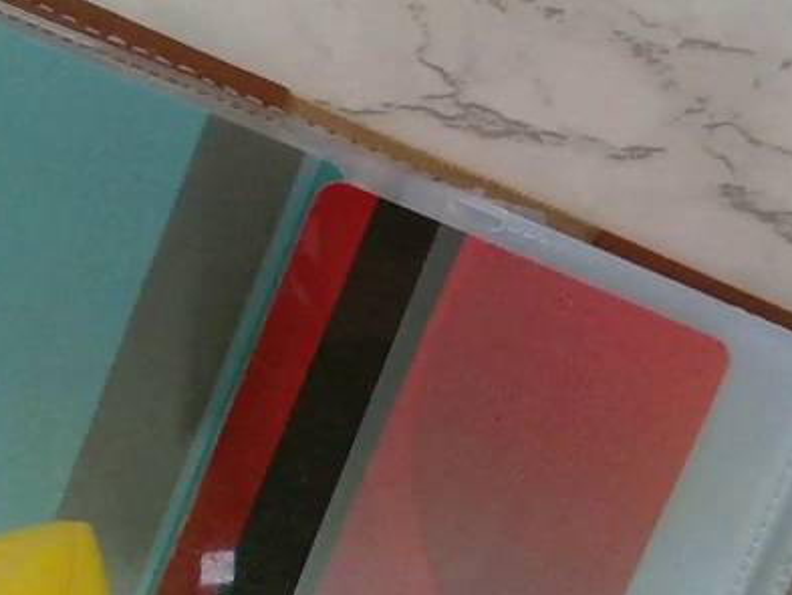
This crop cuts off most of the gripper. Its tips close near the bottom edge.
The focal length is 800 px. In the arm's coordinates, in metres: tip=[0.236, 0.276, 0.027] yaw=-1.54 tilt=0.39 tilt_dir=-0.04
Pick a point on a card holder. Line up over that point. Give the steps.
Card holder: pixel (109, 255)
Where the gripper would land: (494, 542)
Error right in the picture ~ -0.047 m
Error up in the picture ~ 0.036 m
Picture right, in the arm's axes = (cos(yaw), sin(yaw)) = (cos(-1.54), sin(-1.54)) = (0.031, -1.000)
Picture up, in the arm's axes = (-sin(yaw), cos(yaw)) = (1.000, 0.031)
Move = error right * picture right + error up * picture up = -0.047 * (0.031, -1.000) + 0.036 * (1.000, 0.031) = (0.035, 0.048) m
New position = tip + move = (0.236, 0.276) + (0.035, 0.048) = (0.271, 0.324) m
Length of the move = sqrt(0.035**2 + 0.048**2) = 0.059 m
Lined up already (within 0.02 m)? 0.059 >= 0.02, so no
